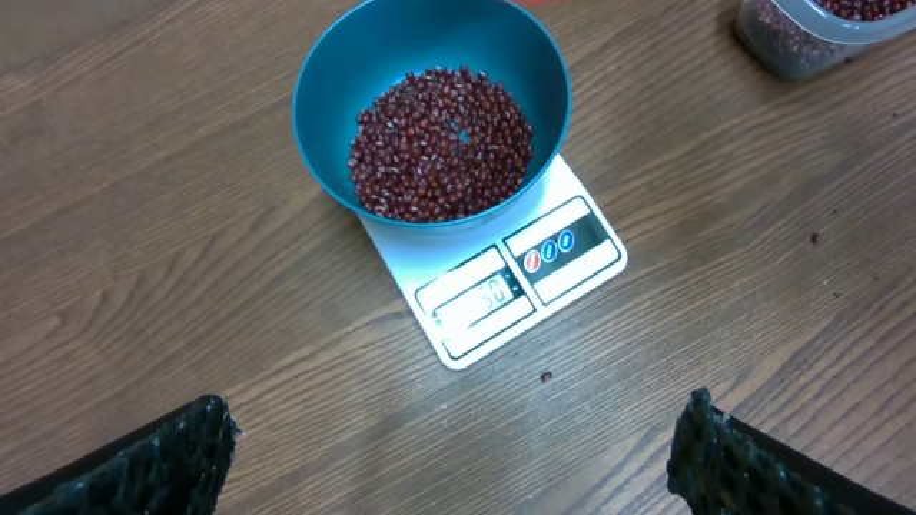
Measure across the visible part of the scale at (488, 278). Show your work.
True size ≈ 15.2 cm
Opposite edges: (406, 297), (587, 191)
Apparent size = sqrt((587 - 406)^2 + (297 - 191)^2) = 210 px
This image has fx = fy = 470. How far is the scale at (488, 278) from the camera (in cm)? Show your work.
Distance from the camera = focal length * true size / apparent size = 470 * 15.2 / 210 = 34.0 cm
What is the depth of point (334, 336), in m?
0.340
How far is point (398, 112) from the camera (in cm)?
33.4
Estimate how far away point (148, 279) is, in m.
0.362
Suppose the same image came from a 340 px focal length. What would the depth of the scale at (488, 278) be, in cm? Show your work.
Distance from the camera = focal length * true size / apparent size = 340 * 15.2 / 210 = 24.6 cm
